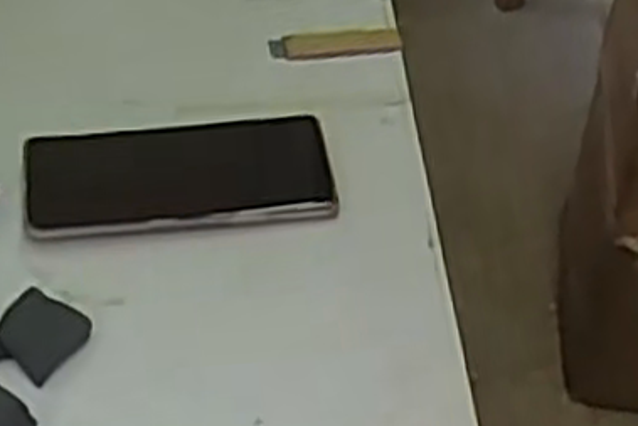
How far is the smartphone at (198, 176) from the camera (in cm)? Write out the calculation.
Edges: (24, 190), (331, 165)
True span parallel to the image plane ≈ 16.3 cm
Span in the image = √((331 − 24)² + (190 − 165)²) = 308 px
Focal length ≈ 1190 px
Depth = focal length × true span / span in the image = 1190 × 16.3 / 308 = 63.0 cm
